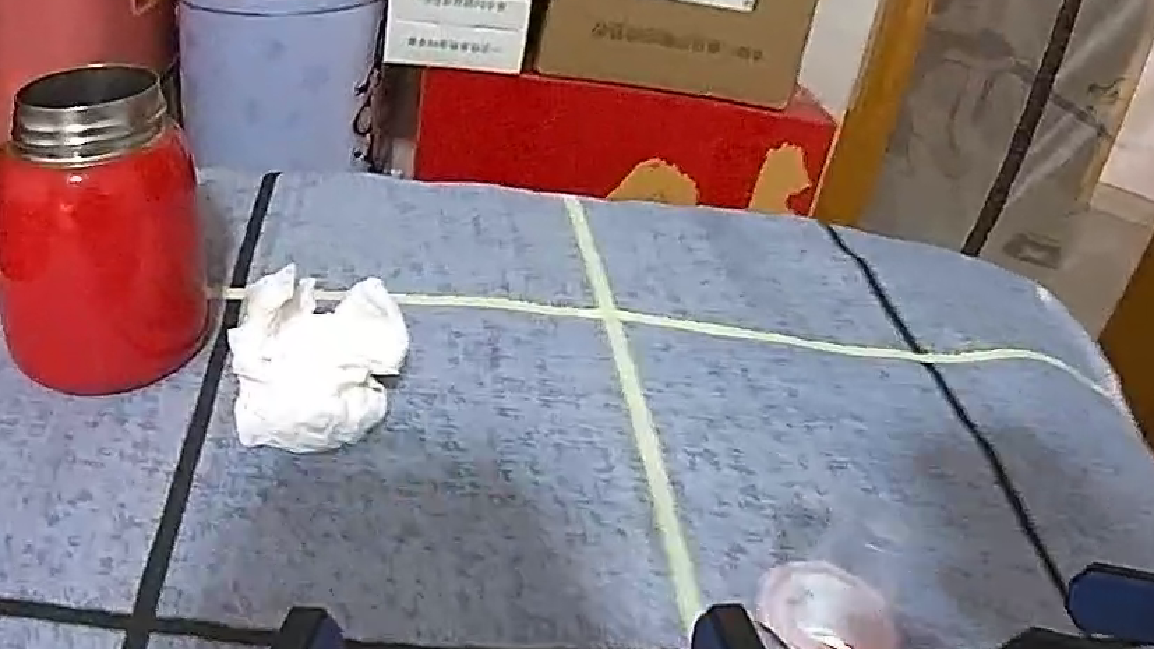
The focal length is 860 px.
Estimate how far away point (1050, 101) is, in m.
1.160
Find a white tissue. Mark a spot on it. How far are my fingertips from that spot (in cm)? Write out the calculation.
Where the fingertips would meet: at (521, 625), depth ~ 13.1 cm
White tissue: at (311, 367), depth ~ 26.7 cm
Forward = object depth - fingertip depth = 26.7 - 13.1 = 13.6 cm
Right of the fingertips ~ -6.7 cm
Down from the fingertips ~ -4.5 cm
Distance = sqrt(forward**2 + right**2 + down**2) = sqrt(13.6**2 + (-6.7)**2 + (-4.5)**2) = 15.8 cm
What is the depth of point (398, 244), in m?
0.382
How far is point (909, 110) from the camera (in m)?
1.194
